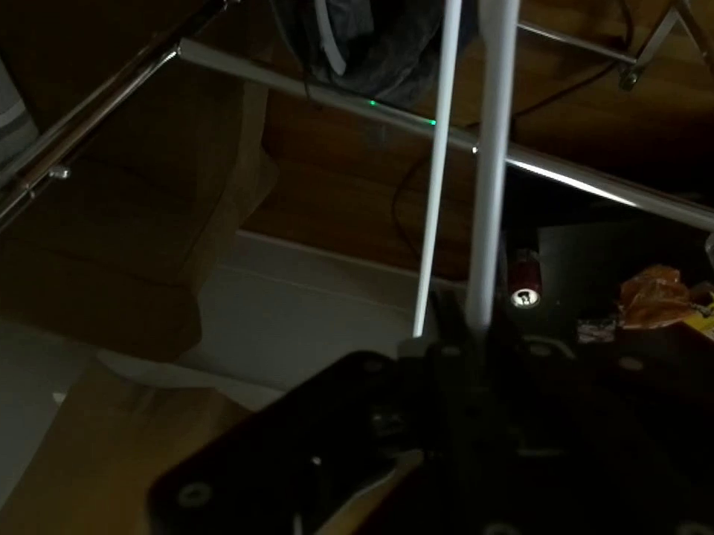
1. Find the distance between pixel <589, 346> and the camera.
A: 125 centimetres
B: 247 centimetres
A
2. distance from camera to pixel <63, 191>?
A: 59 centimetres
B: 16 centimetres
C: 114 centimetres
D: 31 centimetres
C
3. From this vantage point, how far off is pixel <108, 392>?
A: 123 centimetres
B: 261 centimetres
A
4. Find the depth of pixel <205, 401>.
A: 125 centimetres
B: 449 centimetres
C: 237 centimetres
A
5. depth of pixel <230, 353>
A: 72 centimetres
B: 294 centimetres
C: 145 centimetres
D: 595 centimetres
C
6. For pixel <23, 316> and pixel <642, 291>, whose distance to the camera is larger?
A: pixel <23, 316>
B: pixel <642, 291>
A
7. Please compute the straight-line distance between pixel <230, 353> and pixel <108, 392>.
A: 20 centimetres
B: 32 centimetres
B
